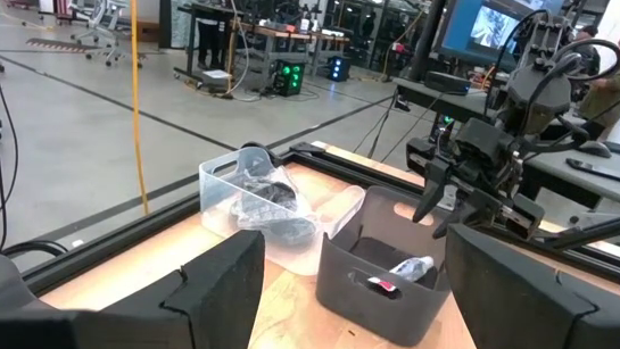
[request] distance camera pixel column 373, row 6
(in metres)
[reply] 5.23 metres
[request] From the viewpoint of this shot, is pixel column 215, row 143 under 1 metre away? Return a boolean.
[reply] False
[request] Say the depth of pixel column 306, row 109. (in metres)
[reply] 4.60 metres
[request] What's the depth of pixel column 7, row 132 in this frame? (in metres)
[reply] 2.57 metres
